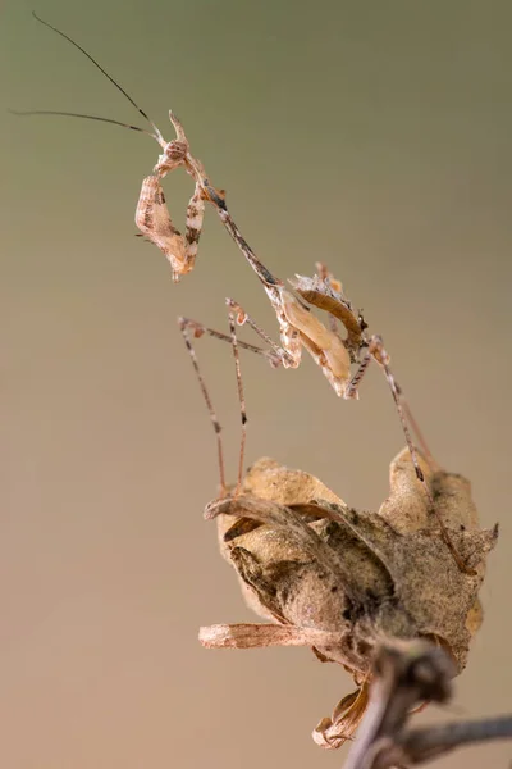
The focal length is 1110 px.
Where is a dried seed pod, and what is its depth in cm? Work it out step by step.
Position in the image: (351, 572)
Opposite edges: (223, 554), (481, 579)
Apparent size = sqrt((481 - 223)**2 + (579 - 554)**2) = 259 px
Physical size ~ 2.6 cm
Distance from the camera = focal length * physical size / apparent size = 1110 * 2.6 / 259 = 11.1 cm
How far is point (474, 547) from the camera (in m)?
0.115
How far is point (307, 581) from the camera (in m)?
0.110
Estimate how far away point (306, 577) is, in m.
0.110
